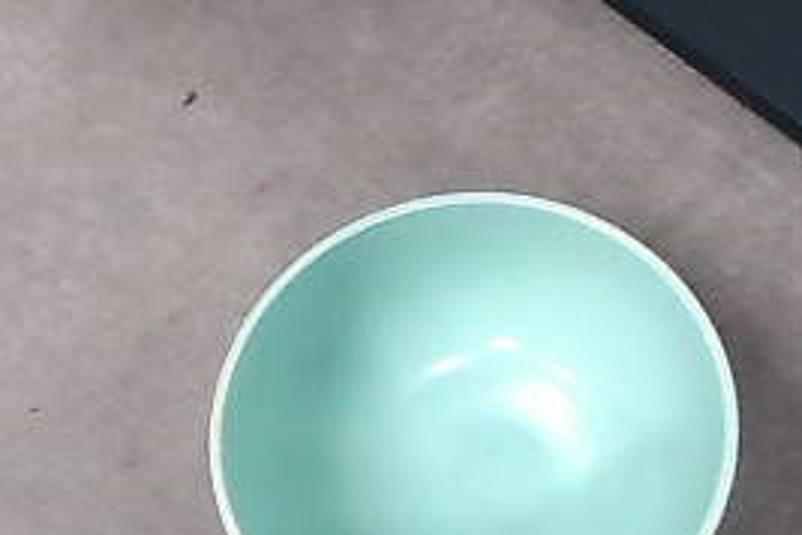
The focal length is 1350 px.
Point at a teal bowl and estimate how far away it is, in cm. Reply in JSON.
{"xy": [476, 416], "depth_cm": 36.8}
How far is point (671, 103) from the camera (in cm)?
38.8
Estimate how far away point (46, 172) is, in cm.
44.1
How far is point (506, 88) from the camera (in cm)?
40.5
